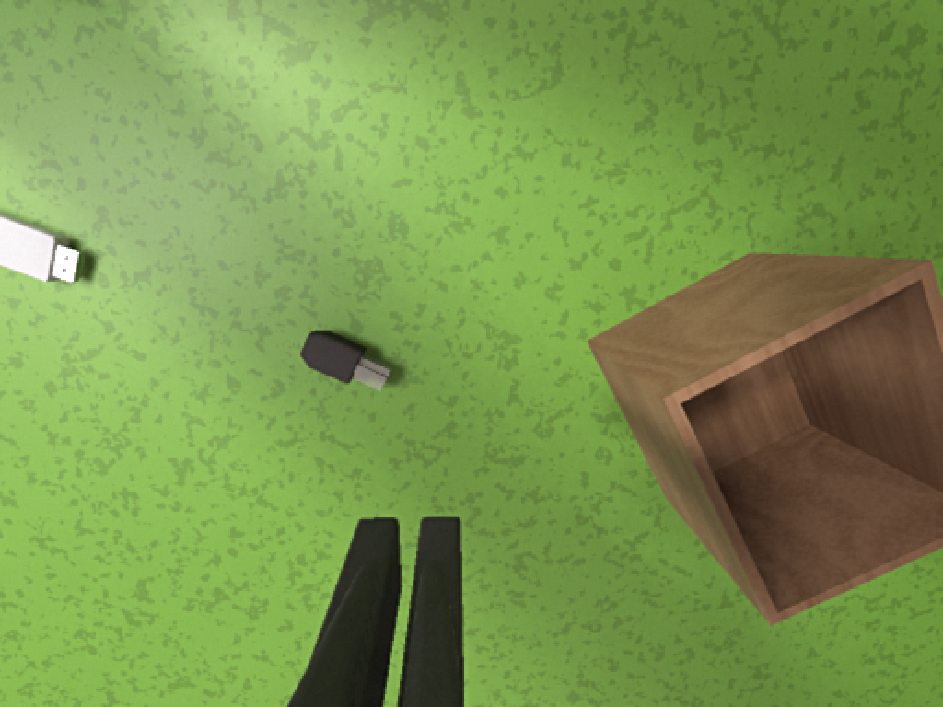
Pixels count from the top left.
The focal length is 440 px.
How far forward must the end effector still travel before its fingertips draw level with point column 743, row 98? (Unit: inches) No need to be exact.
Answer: 5 in.
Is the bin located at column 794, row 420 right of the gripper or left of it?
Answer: Right.
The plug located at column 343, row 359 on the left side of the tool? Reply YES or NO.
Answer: YES.
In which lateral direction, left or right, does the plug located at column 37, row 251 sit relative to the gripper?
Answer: Left.
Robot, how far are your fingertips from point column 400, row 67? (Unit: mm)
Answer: 188 mm.
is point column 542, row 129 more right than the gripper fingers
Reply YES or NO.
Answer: YES.
